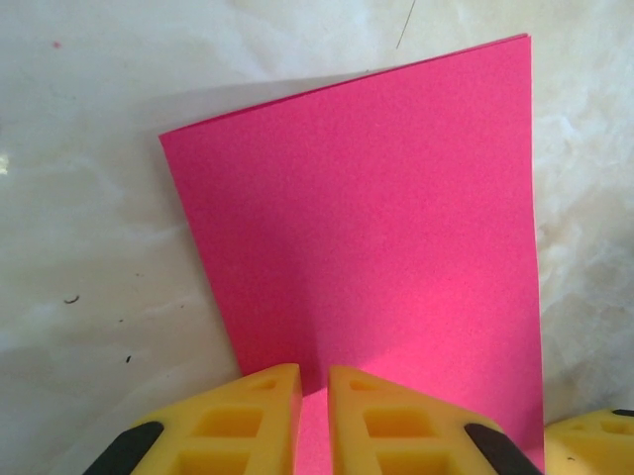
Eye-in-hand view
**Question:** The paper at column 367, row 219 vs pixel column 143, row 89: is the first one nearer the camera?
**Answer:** no

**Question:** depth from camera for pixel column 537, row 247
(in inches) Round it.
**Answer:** 5 in

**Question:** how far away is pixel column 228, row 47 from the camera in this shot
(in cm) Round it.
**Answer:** 7 cm

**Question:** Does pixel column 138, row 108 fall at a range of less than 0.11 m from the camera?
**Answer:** yes

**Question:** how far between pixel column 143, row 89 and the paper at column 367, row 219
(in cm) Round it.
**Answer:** 5 cm

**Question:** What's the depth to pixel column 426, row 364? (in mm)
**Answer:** 112 mm

